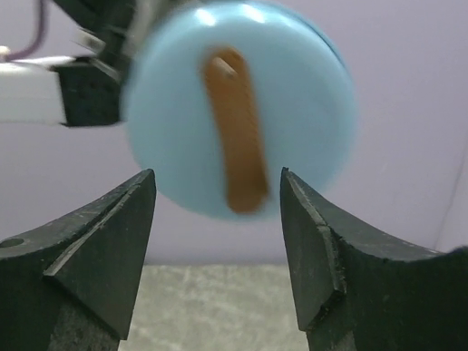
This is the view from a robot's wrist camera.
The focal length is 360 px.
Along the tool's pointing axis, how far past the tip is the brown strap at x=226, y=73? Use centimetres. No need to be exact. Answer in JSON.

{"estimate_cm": 3}

